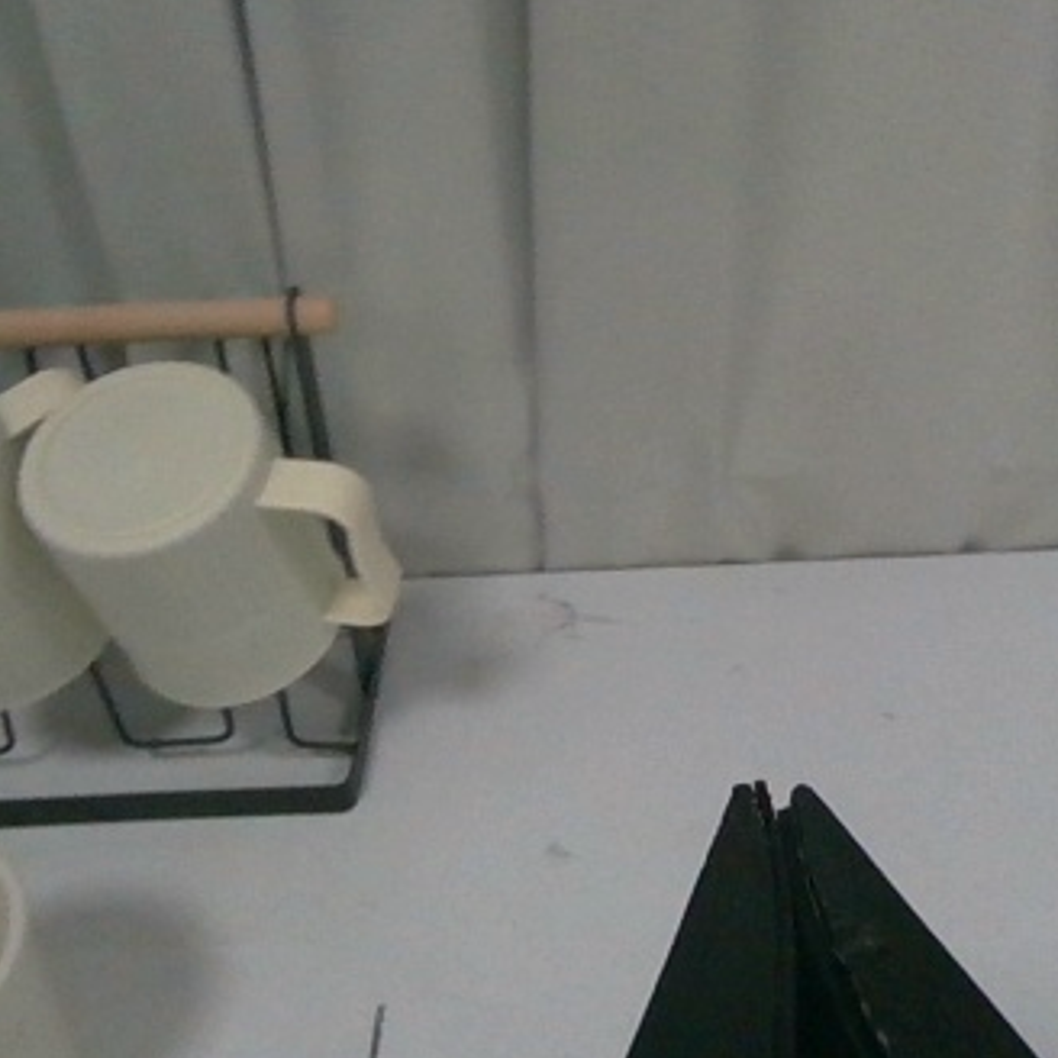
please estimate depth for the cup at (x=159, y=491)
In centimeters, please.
The depth is 37.9 centimeters.

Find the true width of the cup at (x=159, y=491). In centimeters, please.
Close to 7.7 centimeters.

